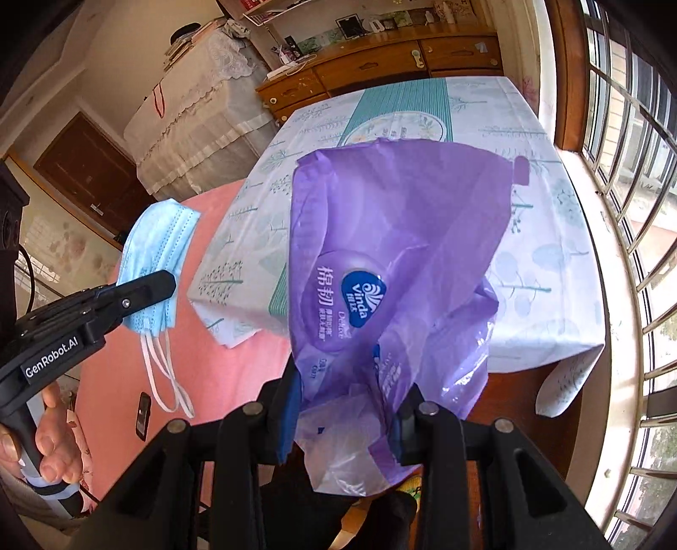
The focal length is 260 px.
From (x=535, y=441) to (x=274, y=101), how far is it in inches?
72.20

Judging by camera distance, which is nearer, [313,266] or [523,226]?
[313,266]

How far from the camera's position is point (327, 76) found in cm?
87.9

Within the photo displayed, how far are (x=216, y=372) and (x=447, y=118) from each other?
72.2 centimetres

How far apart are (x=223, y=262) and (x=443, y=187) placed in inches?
17.56

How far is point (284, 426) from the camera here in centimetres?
7.2

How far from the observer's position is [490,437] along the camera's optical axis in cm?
6.2

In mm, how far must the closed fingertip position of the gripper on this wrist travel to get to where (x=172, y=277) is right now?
115

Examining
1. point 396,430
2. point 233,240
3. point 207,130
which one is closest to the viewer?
point 396,430

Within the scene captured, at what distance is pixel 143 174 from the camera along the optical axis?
1.612 metres

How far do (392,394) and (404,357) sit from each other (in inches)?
0.52

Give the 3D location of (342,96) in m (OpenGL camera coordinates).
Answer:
(0.009, 0.567, -0.596)

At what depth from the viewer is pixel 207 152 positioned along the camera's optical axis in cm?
130.9

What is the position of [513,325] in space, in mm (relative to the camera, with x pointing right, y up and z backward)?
(169, -33, -210)

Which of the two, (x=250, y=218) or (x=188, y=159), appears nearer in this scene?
(x=250, y=218)

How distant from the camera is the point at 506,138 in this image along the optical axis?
30.4 centimetres

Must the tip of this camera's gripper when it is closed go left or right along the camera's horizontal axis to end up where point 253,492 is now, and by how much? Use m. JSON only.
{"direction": "left", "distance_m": 0.021}

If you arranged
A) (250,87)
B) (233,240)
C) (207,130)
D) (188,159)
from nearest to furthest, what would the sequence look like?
1. (233,240)
2. (250,87)
3. (207,130)
4. (188,159)

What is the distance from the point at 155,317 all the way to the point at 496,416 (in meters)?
0.903

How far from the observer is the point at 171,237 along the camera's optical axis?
13.5 cm

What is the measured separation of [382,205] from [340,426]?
0.282 ft

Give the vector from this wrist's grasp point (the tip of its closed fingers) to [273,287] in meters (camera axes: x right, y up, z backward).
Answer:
(-0.094, 0.042, -0.229)

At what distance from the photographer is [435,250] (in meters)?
0.078

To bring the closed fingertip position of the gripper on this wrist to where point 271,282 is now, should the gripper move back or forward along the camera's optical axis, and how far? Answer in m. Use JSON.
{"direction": "forward", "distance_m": 0.236}

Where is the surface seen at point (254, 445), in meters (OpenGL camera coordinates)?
(-0.026, -0.046, -0.065)

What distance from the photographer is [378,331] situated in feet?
0.295
